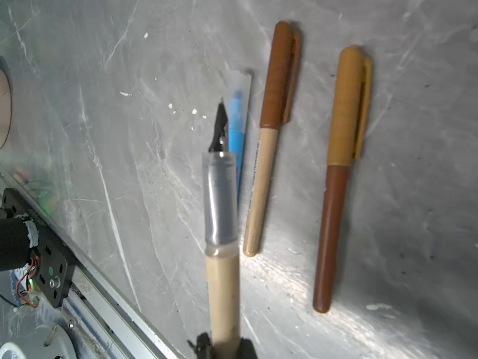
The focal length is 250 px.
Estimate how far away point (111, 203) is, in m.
0.255
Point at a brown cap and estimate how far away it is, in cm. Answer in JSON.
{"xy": [288, 38], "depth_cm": 14.5}
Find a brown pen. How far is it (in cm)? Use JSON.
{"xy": [354, 79], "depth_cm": 12.7}
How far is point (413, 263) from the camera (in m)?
0.127
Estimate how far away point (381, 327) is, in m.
0.135
